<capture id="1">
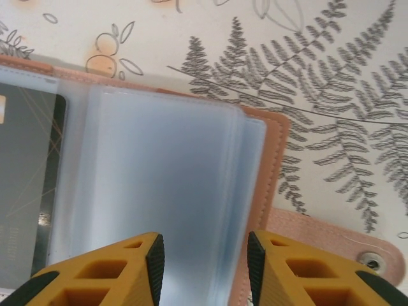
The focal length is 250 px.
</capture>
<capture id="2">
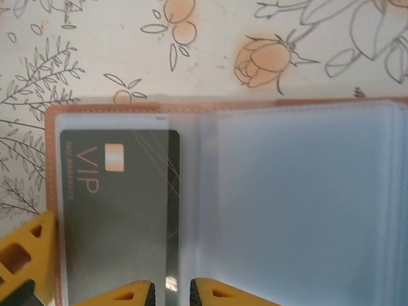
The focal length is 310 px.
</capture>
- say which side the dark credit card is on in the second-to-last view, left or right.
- Left.
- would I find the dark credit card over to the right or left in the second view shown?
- Left.
